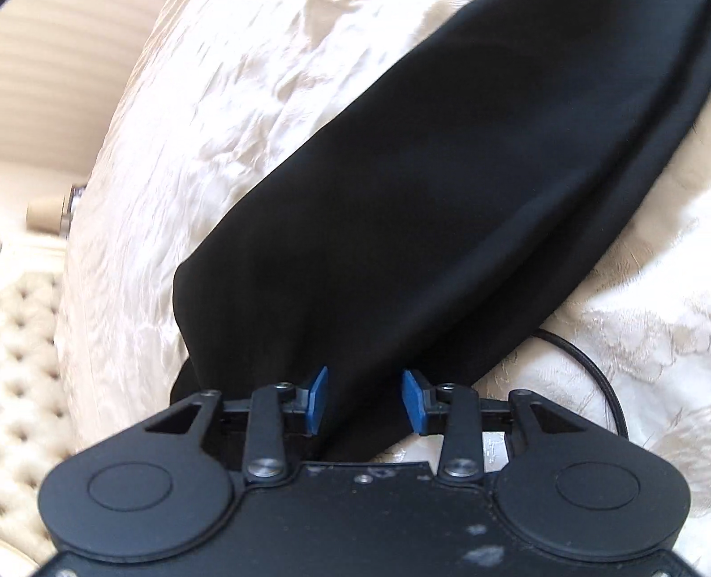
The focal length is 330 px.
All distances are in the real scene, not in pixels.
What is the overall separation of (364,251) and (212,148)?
0.247 meters

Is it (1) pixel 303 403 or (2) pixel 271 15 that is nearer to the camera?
(1) pixel 303 403

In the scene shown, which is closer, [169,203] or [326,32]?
[326,32]

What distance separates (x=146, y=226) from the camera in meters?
0.422

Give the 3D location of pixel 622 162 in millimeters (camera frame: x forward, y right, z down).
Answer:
(92, 105, -50)

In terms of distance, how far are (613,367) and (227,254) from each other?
0.210 m

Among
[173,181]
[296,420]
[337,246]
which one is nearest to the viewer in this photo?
[296,420]

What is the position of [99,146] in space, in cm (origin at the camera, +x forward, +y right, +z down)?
(165.4, -180.1, -99.5)

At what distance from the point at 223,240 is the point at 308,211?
0.065 metres

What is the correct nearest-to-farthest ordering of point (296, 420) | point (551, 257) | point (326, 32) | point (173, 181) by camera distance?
point (296, 420) < point (551, 257) < point (326, 32) < point (173, 181)

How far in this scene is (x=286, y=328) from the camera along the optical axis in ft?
0.557

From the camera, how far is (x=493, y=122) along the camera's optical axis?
124 mm

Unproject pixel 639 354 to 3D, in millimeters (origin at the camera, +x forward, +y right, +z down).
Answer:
(86, 103, 24)

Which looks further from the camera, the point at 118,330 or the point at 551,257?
the point at 118,330

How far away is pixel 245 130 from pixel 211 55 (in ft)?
0.778

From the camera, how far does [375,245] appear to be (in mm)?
152

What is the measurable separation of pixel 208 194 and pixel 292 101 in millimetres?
127

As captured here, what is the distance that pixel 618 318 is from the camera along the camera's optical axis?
0.309 ft

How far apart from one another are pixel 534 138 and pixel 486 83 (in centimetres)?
3.5

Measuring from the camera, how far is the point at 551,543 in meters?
0.032

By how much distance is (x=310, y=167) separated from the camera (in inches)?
6.32

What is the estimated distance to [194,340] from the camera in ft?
0.703

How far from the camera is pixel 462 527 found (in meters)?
0.040
